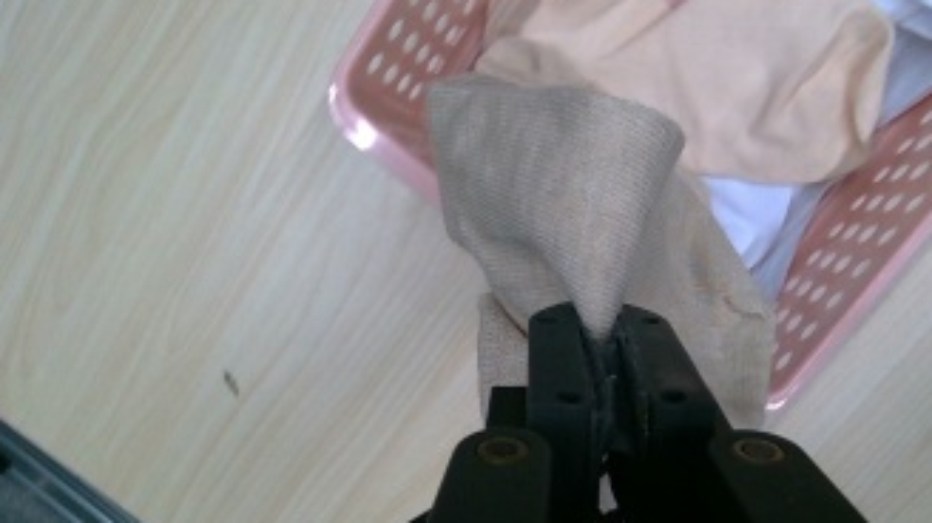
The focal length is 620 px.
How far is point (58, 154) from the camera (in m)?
0.334
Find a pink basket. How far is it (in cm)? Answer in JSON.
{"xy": [879, 214], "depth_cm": 24.9}
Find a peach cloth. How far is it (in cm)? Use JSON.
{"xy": [754, 58], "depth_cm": 26.6}
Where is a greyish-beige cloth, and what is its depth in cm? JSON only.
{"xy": [575, 214], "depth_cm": 11.3}
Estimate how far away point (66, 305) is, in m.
0.349
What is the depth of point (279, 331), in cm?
33.8
